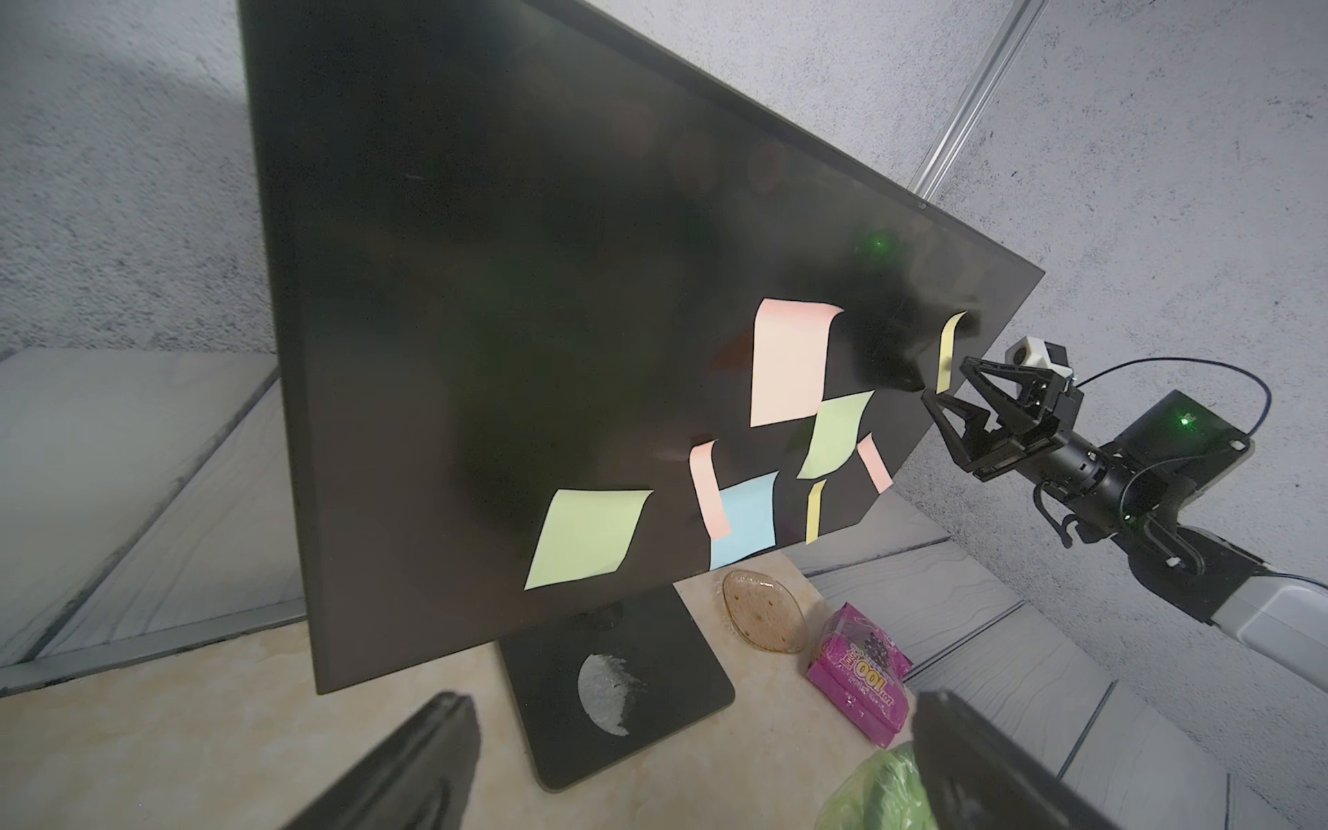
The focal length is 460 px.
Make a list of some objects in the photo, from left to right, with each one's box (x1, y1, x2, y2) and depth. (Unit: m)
1. black computer monitor: [240, 0, 1041, 692]; 0.191 m
2. green sticky note: [525, 490, 653, 589]; 0.326 m
3. pink sticky note: [689, 441, 732, 541]; 0.365 m
4. blue sticky note: [710, 472, 777, 569]; 0.430 m
5. brown oval object: [722, 570, 806, 654]; 0.709 m
6. pink sticky note: [750, 299, 842, 427]; 0.321 m
7. green sticky note: [797, 391, 873, 479]; 0.445 m
8. purple box: [806, 603, 912, 747]; 0.633 m
9. pink sticky note: [857, 433, 892, 493]; 0.501 m

